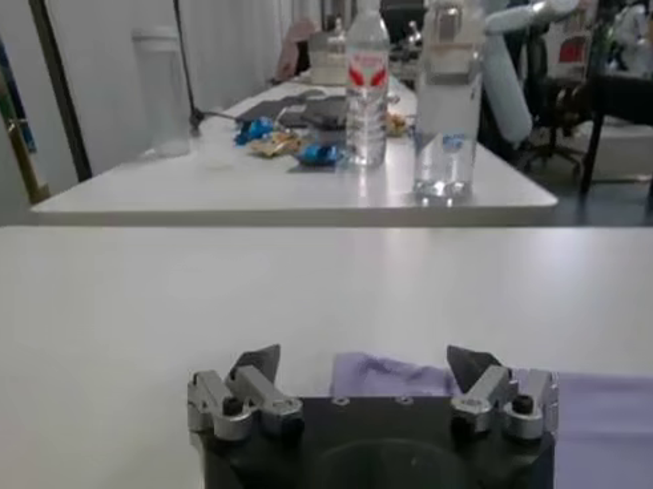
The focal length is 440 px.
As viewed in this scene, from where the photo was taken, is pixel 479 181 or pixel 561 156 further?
pixel 561 156

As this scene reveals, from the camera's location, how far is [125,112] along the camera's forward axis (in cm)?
212.8

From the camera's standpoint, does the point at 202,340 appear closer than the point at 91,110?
Yes

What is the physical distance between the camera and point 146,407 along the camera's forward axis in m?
0.22

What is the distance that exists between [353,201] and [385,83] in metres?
0.23

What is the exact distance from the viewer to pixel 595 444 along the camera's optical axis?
189 millimetres

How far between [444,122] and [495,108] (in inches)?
68.02

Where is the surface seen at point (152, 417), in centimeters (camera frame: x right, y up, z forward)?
(-8.6, -8.6, 21.7)

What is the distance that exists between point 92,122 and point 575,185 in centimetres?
304.6

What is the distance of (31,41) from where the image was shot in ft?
5.11

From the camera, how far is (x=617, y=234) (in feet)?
1.30

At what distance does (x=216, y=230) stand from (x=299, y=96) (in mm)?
1160

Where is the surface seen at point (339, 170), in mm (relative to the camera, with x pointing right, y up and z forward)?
(20, 104, 625)

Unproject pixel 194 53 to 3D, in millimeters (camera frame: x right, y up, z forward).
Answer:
(-876, 1271, 2955)

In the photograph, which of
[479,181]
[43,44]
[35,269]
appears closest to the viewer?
[35,269]

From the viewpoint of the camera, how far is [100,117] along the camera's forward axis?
1.94 meters

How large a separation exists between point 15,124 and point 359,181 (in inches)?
16.74

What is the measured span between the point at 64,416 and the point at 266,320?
12.1 centimetres

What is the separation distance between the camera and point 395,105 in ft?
4.26

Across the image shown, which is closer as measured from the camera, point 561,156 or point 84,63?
point 84,63

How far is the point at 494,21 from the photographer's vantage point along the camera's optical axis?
1679mm

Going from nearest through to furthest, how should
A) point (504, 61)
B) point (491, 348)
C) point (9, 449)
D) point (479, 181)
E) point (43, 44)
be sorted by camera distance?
point (9, 449) < point (491, 348) < point (479, 181) < point (43, 44) < point (504, 61)

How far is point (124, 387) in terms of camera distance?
9.33 inches
